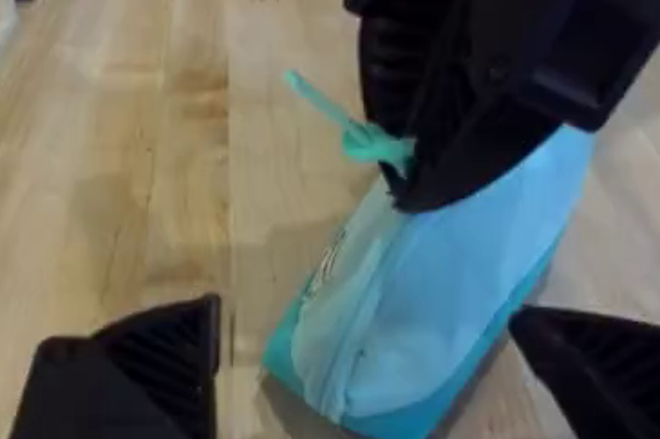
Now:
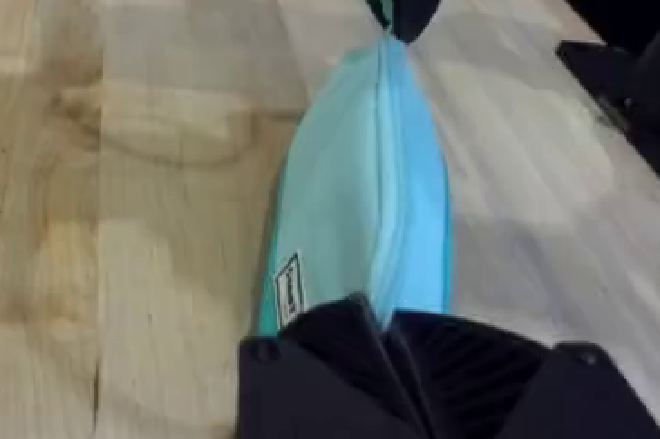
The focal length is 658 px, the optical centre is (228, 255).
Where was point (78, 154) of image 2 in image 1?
[210, 148]
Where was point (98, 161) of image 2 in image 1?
[227, 154]
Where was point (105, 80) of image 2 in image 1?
[230, 86]
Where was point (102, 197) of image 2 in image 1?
[231, 183]
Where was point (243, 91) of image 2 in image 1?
[353, 86]
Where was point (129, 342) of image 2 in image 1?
[257, 299]
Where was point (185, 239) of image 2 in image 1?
[303, 215]
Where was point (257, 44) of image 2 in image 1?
hidden
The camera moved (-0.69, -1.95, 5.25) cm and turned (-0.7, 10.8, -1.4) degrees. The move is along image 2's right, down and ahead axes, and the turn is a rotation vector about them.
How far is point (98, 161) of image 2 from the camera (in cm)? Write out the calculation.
In image 1: (227, 154)
Lens distortion: small
Corrected for the turn = (227, 154) rotated by (0.7, -10.8, 1.4) degrees = (104, 142)
Parallax in y = 142 - 161 = -19 px
Pixels from centre = 142 - 255 = -113 px
Depth = (focal length * move down - pixels from centre * move ahead) / parallax = (658 * (-1.95) - (-113) * 5.25) / (-19) = (-1283.1 - (-593.25)) / (-19) = -689.85 / (-19) = 36.3 cm
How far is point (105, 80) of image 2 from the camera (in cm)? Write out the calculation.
In image 1: (230, 86)
Lens distortion: small
Corrected for the turn = (230, 86) rotated by (0.7, -10.8, 1.4) degrees = (109, 73)
Parallax in y = 73 - 80 = -7 px, too small to triangulate
Depth: about 41.4 cm
